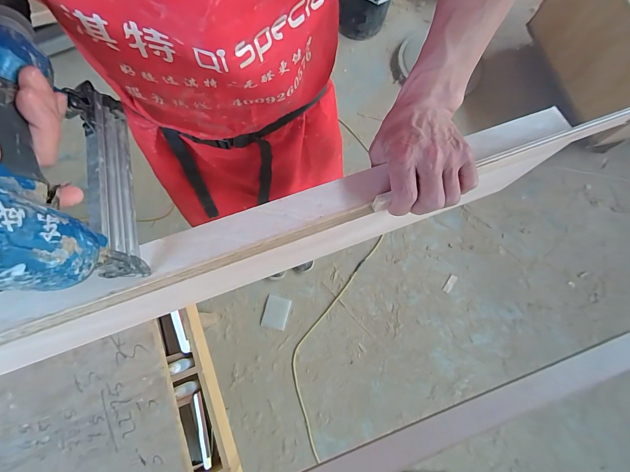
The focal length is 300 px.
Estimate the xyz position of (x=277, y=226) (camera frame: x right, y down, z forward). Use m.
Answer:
(-0.040, -0.010, 0.314)

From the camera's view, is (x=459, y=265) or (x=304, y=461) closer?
(x=304, y=461)

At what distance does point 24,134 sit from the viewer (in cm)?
21.1

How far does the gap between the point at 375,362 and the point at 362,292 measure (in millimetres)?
265

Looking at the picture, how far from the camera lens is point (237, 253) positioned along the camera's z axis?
12.27 inches

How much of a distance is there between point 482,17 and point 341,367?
1086 mm

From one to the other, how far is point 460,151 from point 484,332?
1081 millimetres

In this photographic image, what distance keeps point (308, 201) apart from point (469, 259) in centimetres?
107.7

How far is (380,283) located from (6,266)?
113.0cm

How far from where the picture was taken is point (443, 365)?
1.109m

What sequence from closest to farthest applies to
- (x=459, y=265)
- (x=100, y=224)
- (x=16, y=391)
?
(x=100, y=224)
(x=16, y=391)
(x=459, y=265)

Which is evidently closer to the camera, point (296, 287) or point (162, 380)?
point (162, 380)

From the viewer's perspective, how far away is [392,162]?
30.3 cm

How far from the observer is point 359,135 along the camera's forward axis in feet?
4.529

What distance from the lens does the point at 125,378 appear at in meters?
0.401

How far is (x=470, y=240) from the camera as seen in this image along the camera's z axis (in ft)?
3.989

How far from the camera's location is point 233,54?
0.248 metres

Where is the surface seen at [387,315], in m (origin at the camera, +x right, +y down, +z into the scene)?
(0.287, 0.316, 1.173)

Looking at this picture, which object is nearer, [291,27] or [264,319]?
[291,27]

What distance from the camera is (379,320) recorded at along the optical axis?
1169mm

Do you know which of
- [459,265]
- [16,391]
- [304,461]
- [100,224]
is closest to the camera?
[100,224]

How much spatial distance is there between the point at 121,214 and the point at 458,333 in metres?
1.209

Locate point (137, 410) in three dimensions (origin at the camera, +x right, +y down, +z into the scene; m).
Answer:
(-0.235, 0.231, 0.391)
